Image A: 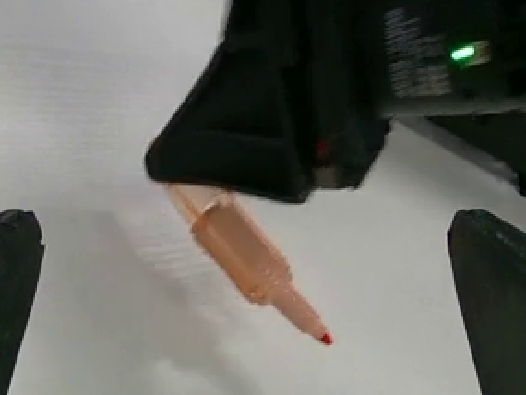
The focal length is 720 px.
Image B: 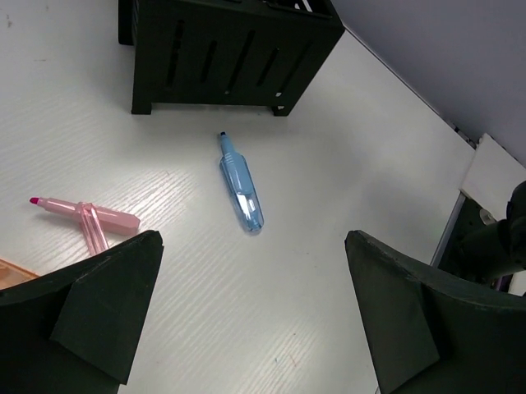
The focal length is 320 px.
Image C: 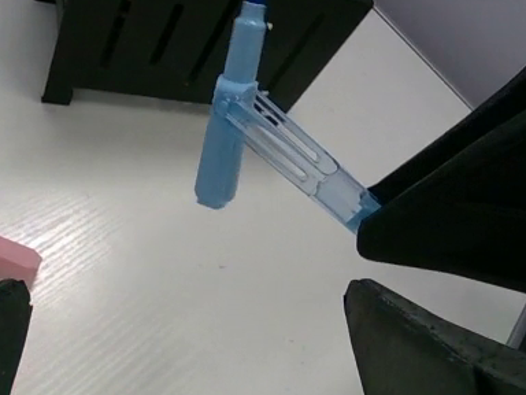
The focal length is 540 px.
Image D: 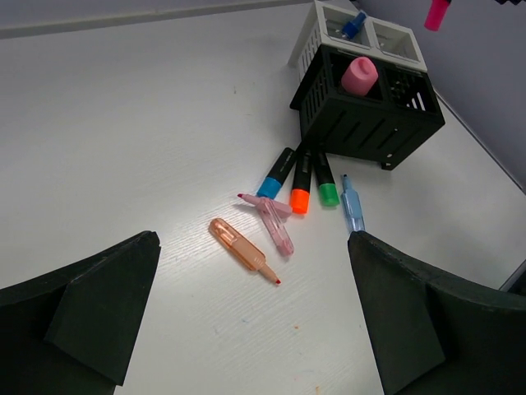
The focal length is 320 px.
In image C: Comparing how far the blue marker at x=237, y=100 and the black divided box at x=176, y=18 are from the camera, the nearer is the blue marker.
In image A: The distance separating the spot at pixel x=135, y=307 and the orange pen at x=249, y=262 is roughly 5.7 centimetres.
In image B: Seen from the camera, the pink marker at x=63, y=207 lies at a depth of 24.7 centimetres.
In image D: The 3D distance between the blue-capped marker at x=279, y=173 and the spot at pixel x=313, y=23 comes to 26.5 centimetres.
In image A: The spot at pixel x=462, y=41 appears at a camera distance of 22.3 centimetres.
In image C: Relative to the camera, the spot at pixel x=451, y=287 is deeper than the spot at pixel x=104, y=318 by 16.2 centimetres.
